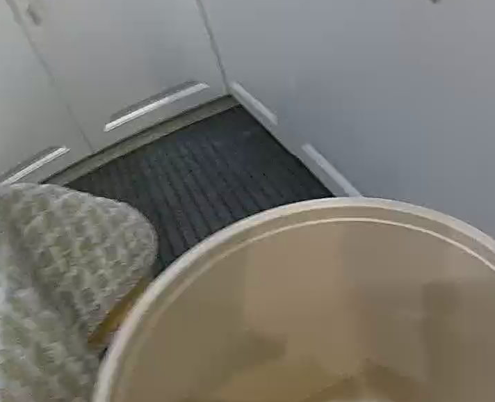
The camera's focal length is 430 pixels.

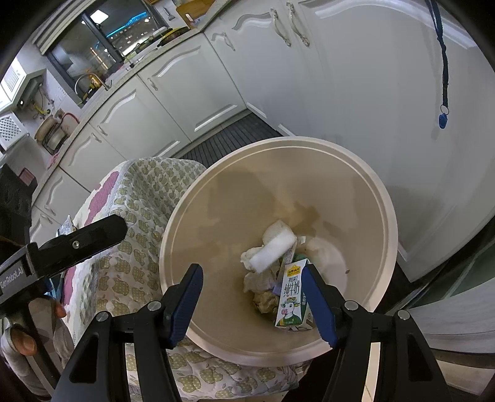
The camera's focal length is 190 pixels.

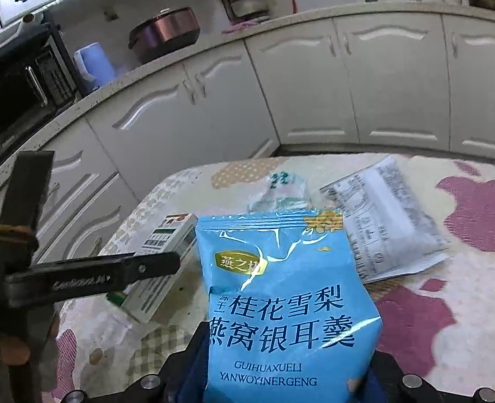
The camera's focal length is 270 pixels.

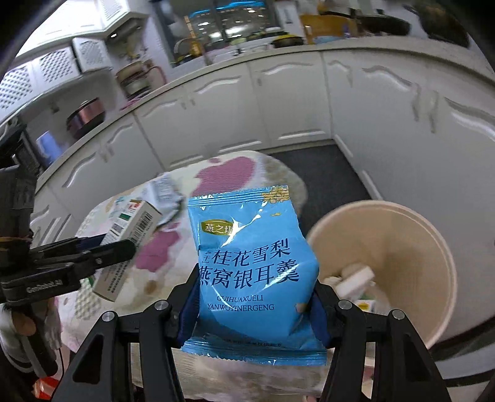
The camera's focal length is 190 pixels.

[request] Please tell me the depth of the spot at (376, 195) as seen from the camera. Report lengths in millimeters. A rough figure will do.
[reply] 696mm
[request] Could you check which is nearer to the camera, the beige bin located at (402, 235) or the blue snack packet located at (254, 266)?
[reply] The blue snack packet
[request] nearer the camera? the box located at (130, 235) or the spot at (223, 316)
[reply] The spot at (223, 316)
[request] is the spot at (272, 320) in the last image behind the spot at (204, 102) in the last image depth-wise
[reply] No
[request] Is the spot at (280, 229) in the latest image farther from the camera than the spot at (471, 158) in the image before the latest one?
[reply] No
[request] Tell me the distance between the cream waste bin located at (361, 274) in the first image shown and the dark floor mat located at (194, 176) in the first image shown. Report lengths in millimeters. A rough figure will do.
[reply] 890mm
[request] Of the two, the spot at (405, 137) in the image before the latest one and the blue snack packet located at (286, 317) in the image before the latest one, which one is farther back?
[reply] The spot at (405, 137) in the image before the latest one
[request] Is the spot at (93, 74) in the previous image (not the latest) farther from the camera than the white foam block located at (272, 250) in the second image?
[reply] Yes
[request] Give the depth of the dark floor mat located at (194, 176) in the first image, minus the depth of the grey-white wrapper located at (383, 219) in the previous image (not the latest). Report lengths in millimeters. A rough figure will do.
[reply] 969mm
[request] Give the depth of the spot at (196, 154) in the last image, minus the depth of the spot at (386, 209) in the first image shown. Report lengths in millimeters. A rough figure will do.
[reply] 1135mm
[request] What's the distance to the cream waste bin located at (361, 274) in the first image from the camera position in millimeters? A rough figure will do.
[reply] 300mm
